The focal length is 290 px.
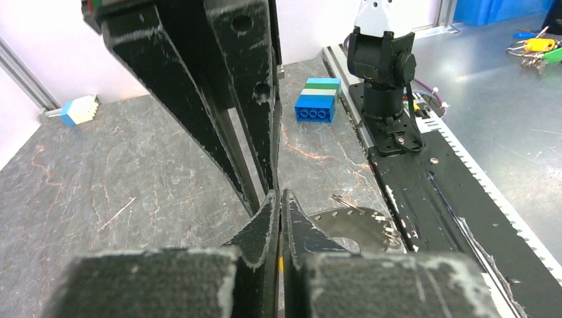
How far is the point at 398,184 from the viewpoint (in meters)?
0.385

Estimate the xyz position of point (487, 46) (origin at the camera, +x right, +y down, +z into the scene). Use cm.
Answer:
(42.1, -23.8, 59.2)

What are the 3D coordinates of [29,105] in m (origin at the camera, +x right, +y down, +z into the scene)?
(-0.628, -0.133, 0.696)

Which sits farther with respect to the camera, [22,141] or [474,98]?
[22,141]

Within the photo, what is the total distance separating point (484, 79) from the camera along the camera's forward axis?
20.21 inches

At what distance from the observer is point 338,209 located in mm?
376

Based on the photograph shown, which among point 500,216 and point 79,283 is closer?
point 79,283

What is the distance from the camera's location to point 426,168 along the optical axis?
1.289ft

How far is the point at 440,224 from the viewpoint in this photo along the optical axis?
33.5cm

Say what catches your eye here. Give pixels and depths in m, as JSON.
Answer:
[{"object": "blue-green block", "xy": [319, 99], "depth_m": 0.506}]

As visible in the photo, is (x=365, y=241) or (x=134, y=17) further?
(x=365, y=241)

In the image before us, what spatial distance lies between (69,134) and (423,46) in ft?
2.671

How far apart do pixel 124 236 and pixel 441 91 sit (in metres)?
0.567

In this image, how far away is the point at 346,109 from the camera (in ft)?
1.763

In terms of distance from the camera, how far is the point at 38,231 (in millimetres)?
439

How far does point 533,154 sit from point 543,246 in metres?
0.143

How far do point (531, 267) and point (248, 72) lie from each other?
0.340 meters

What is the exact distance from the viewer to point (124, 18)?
0.326ft
